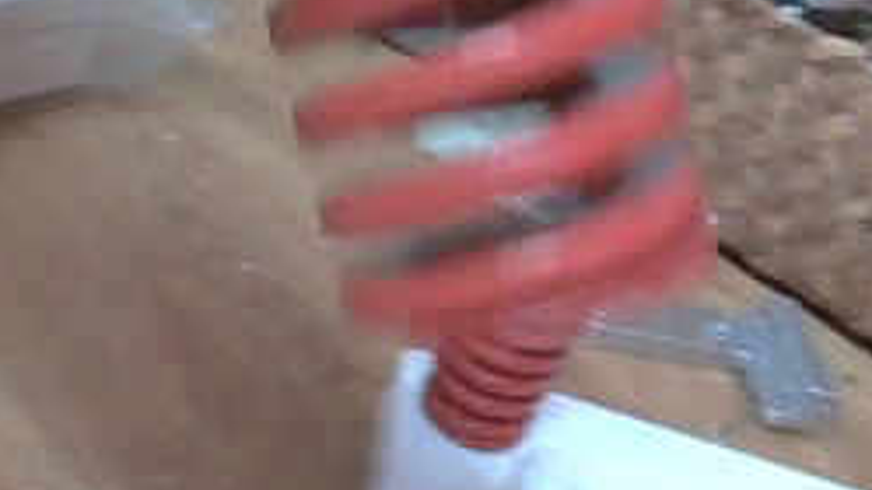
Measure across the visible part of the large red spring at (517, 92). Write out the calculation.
Physical size ≈ 2.6 cm
Edges: (306, 136), (670, 61)
Size in pixels = √((670 - 306)² + (136 - 61)²) = 372 px
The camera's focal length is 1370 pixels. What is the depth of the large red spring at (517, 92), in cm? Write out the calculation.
Distance = focal length · physical size / size in pixels = 1370 · 2.6 / 372 = 9.6 cm
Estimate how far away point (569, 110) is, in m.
0.09
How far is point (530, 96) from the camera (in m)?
0.09
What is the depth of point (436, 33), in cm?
9.3
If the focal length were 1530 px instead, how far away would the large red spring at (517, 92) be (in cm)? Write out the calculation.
Distance = focal length · physical size / size in pixels = 1530 · 2.6 / 372 = 10.7 cm
